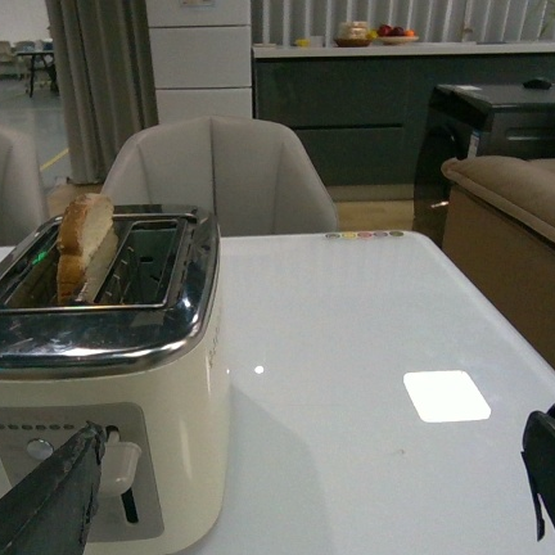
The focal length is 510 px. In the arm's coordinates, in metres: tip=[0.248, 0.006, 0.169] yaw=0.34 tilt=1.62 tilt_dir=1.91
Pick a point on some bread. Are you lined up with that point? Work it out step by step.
Bread: pixel (88, 217)
Spot straight below the gripper: below the picture
Error right in the picture ≈ -0.117 m
Error up in the picture ≈ 0.253 m
Picture right, in the arm's axes = (cos(yaw), sin(yaw)) = (cos(0.34), sin(0.34)) = (0.943, 0.333)
Picture up, in the arm's axes = (-sin(yaw), cos(yaw)) = (-0.333, 0.943)
Move = error right × picture right + error up × picture up = -0.117 × (0.943, 0.333) + 0.253 × (-0.333, 0.943) = (-0.195, 0.200) m
New position = tip + move = (0.248, 0.006) + (-0.195, 0.200) = (0.053, 0.206) m
Distance to move = √((-0.195)² + 0.200²) = 0.279 m
Lined up (within 0.02 m)? 0.279 ≥ 0.02, so no
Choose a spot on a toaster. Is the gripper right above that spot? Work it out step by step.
Toaster: pixel (125, 359)
Spot straight below the gripper: below the picture
Error right in the picture ≈ -0.073 m
Error up in the picture ≈ 0.138 m
Picture right, in the arm's axes = (cos(yaw), sin(yaw)) = (cos(0.34), sin(0.34)) = (0.943, 0.333)
Picture up, in the arm's axes = (-sin(yaw), cos(yaw)) = (-0.333, 0.943)
Move = error right × picture right + error up × picture up = -0.073 × (0.943, 0.333) + 0.138 × (-0.333, 0.943) = (-0.115, 0.106) m
New position = tip + move = (0.248, 0.006) + (-0.115, 0.106) = (0.133, 0.112) m
Distance to move = √((-0.115)² + 0.106²) = 0.156 m
Lined up (within 0.02 m)? 0.156 ≥ 0.02, so no
